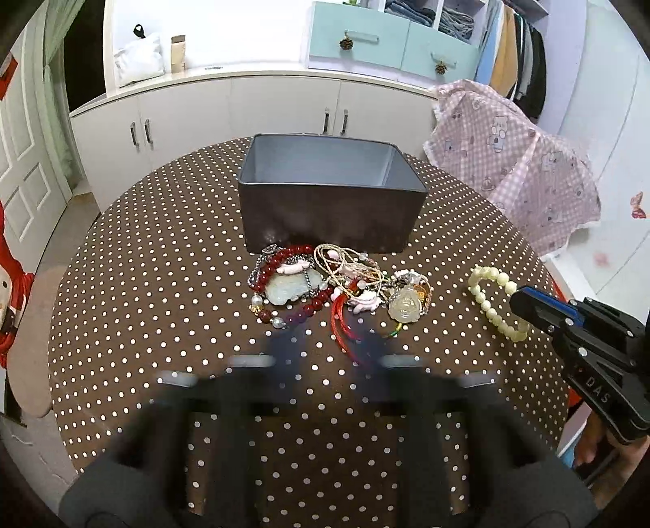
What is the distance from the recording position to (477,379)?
142 mm

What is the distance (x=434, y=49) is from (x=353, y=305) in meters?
1.083

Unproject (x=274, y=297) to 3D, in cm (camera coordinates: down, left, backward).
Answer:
(3.1, 3.5, -16.4)

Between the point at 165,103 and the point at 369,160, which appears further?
the point at 165,103

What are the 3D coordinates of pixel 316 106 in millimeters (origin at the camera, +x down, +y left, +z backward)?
(-504, 36, -776)

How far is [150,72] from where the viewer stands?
0.733 meters

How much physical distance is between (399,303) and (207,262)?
150 mm

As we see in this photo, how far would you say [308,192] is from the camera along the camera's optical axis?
16.4cm

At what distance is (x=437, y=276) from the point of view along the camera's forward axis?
20.9cm

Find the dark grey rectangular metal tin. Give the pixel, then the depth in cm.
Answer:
(331,215), 18.1 cm

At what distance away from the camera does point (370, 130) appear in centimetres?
86.9

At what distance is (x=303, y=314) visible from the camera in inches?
6.58

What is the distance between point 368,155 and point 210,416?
0.838 feet

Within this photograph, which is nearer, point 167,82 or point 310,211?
point 310,211

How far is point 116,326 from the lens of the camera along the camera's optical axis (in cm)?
13.2

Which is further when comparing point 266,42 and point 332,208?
point 266,42

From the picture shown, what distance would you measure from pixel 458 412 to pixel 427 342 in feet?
0.192

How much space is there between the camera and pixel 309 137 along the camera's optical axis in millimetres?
221
